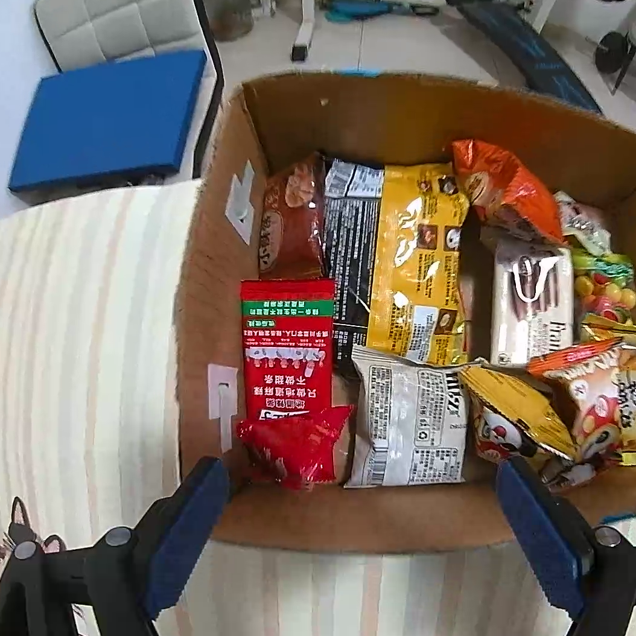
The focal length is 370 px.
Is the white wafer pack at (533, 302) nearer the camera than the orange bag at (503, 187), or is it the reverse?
The orange bag is in front.
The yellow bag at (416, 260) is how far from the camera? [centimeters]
I'd say 22.1 cm.
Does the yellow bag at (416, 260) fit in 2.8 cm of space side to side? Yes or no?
No
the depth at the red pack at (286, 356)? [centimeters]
Its depth is about 21.9 cm.
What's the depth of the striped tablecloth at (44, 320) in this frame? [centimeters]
I'd say 25.1 cm.
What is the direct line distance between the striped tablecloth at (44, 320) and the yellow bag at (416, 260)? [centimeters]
Close to 33.0 cm.
